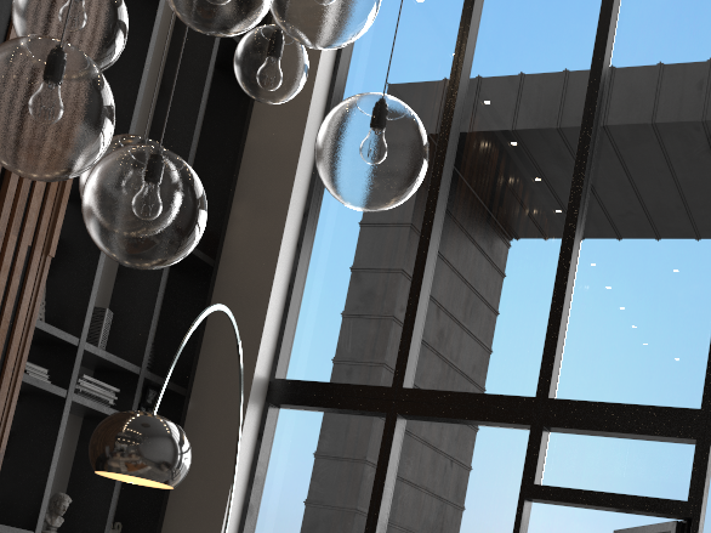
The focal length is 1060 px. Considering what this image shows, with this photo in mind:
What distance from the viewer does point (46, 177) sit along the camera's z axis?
1.89 meters

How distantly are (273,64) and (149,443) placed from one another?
4.30 feet

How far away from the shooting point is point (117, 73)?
6166 mm

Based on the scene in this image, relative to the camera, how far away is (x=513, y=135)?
20.9 ft

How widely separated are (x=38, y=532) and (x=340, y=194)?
12.3 feet

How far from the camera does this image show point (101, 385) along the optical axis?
582 cm

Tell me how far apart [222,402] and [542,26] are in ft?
9.50

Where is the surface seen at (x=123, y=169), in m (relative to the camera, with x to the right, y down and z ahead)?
(-0.43, -0.17, 2.05)

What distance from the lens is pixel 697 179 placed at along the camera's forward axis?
5753mm

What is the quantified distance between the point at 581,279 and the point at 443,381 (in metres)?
0.94

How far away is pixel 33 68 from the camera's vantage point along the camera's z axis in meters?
1.82

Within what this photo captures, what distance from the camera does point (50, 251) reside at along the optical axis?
5188mm

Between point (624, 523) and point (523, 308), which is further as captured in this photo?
point (624, 523)

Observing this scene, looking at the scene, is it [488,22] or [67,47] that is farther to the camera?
[488,22]

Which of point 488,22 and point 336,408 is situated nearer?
point 336,408

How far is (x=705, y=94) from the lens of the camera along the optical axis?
19.4 ft

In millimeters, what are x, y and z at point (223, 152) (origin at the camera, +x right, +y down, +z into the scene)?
(-821, -692, 6917)

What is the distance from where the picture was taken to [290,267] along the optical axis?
259 inches

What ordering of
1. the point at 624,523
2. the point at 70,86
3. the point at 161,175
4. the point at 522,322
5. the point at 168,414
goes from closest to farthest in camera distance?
the point at 70,86, the point at 161,175, the point at 522,322, the point at 168,414, the point at 624,523

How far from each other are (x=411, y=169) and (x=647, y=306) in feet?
12.1

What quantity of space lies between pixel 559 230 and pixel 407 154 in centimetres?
395

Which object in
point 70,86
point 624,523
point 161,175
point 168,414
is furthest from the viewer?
point 624,523

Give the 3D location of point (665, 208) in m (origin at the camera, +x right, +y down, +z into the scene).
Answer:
(1.65, -0.30, 5.77)
